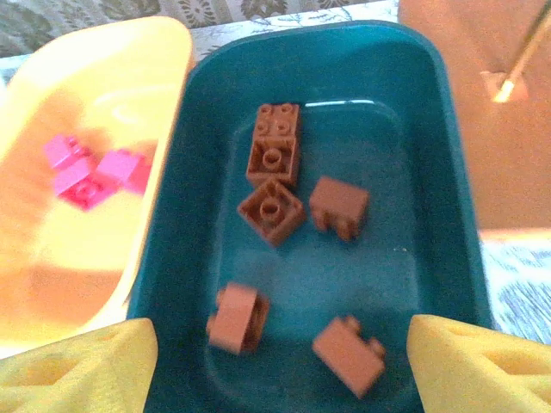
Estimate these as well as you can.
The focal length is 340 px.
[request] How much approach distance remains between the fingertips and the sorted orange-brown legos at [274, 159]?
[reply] Still 16.4 centimeters.
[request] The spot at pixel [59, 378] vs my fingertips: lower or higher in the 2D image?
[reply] The spot at pixel [59, 378] is lower in the 2D image.
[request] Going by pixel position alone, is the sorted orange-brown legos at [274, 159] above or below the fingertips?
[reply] In the frame, the sorted orange-brown legos at [274, 159] is above the fingertips.
